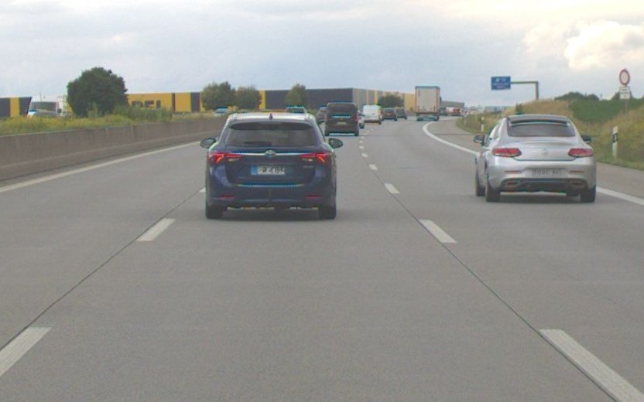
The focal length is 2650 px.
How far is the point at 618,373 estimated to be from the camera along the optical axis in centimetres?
1536

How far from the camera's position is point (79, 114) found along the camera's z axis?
74998mm

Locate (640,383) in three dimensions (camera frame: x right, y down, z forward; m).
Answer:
(1.77, 1.01, 14.79)

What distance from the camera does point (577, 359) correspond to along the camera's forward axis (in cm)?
1616

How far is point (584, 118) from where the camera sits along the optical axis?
138 feet

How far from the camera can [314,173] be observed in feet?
109

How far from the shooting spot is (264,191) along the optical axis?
33.4 meters

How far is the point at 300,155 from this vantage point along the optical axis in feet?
110

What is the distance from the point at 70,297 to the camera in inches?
832

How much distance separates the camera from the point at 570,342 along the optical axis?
17324 millimetres
